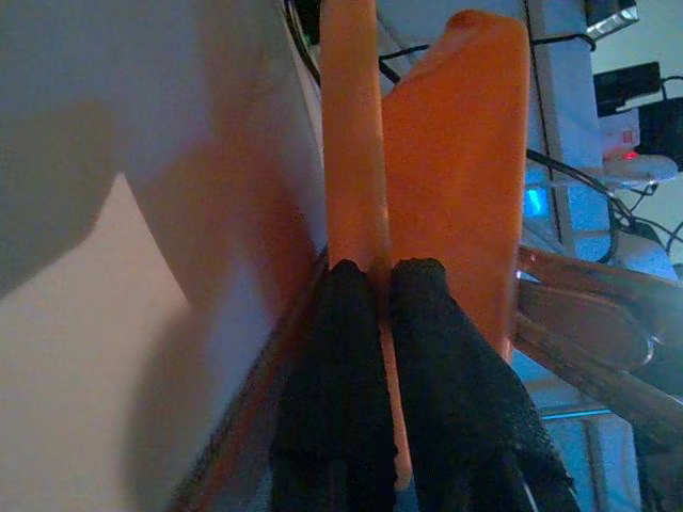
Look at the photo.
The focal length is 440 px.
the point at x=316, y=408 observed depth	6 cm
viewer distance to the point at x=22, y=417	7 cm
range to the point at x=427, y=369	6 cm
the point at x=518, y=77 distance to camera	17 cm
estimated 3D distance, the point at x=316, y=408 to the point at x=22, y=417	5 cm
